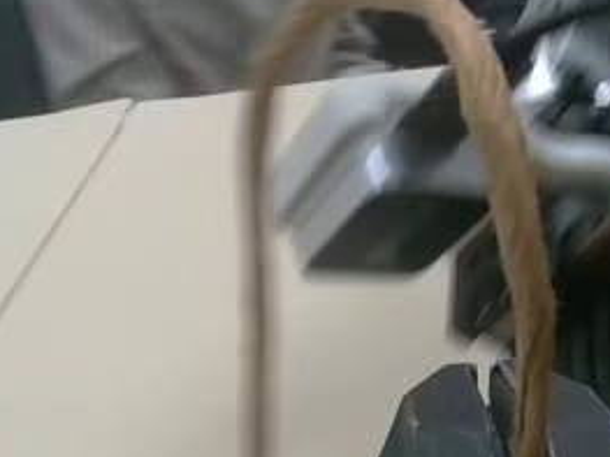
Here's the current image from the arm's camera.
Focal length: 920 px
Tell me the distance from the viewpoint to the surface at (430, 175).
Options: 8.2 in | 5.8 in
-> 8.2 in
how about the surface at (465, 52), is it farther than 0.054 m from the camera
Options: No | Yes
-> Yes
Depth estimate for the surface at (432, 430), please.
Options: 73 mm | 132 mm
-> 73 mm
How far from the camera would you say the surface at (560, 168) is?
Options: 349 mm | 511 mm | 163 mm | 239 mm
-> 239 mm
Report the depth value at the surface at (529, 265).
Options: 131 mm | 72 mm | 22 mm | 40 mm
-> 72 mm
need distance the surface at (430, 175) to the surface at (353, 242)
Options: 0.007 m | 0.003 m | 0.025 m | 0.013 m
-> 0.025 m
